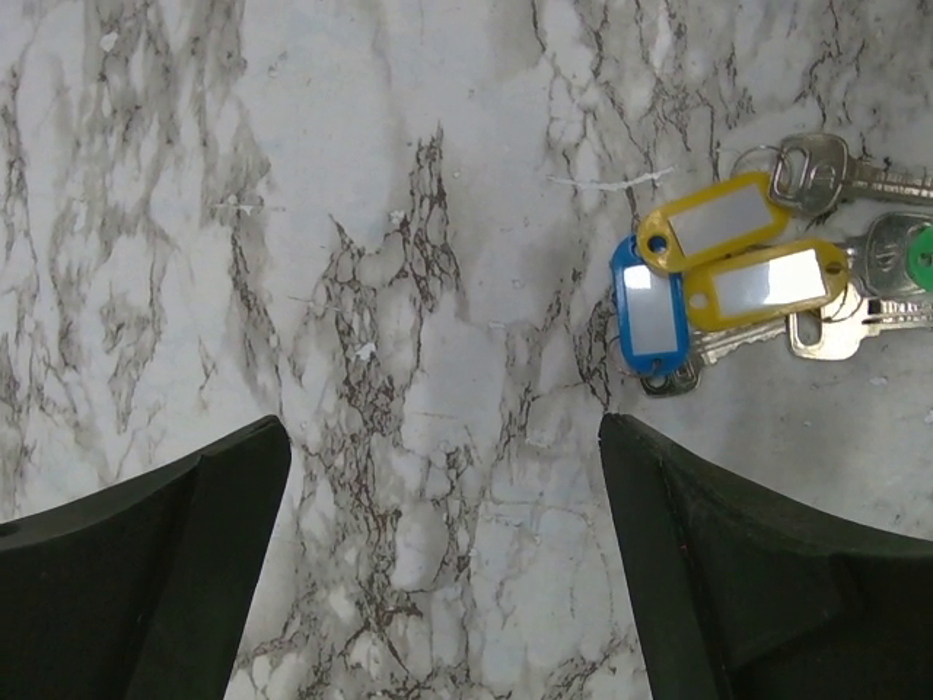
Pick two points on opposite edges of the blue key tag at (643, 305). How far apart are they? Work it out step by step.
True span ≈ 2.2 cm
Edge pixels: (617, 309), (684, 301)
Span in the image = √((684 − 617)² + (309 − 301)²) = 67 px
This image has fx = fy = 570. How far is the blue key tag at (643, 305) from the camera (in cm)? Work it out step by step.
Depth = focal length × true span / span in the image = 570 × 2.2 / 67 = 18.7 cm
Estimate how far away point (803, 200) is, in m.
0.17
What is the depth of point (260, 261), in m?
0.25
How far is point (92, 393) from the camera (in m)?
0.30
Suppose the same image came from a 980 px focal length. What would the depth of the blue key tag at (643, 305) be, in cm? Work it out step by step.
Depth = focal length × true span / span in the image = 980 × 2.2 / 67 = 32.2 cm
